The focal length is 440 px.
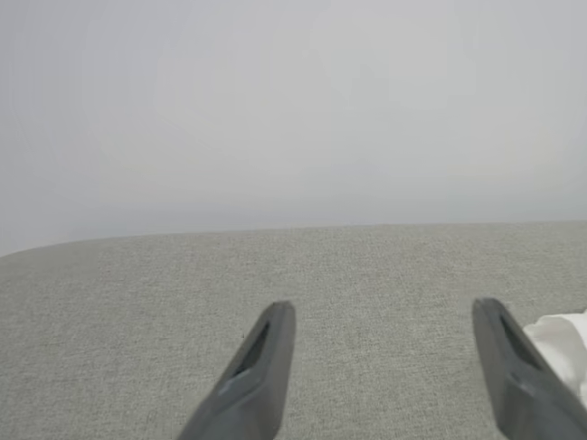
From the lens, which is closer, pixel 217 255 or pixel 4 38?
pixel 217 255

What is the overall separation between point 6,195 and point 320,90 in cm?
35.9

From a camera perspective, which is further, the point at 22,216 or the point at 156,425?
the point at 22,216

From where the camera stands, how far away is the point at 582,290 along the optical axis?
30.5 cm

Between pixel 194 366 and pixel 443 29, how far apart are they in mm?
395

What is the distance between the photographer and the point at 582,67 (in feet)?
1.54

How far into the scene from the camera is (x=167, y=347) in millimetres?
297

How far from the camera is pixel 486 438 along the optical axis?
21.1 cm

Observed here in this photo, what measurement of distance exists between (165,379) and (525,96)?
1.537ft

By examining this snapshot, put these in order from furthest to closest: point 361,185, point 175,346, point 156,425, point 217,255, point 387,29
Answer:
point 361,185 → point 387,29 → point 217,255 → point 175,346 → point 156,425

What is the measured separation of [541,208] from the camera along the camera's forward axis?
56.9 cm

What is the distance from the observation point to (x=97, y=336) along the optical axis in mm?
316

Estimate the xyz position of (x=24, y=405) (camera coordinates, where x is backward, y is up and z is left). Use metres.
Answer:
(-0.275, -0.108, 0.154)

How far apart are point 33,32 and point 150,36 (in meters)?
0.10

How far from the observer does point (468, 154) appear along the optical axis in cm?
52.5

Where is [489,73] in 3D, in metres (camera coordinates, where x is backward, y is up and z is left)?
(-0.475, 0.163, -0.214)

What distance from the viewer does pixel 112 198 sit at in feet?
1.81

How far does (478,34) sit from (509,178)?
18.5 centimetres

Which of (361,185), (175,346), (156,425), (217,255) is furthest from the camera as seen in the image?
(361,185)

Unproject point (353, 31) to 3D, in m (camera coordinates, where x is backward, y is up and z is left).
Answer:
(-0.456, 0.185, -0.060)

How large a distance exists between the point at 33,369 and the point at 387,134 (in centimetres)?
39.1

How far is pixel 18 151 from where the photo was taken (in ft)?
1.71

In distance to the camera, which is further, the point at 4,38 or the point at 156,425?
the point at 4,38
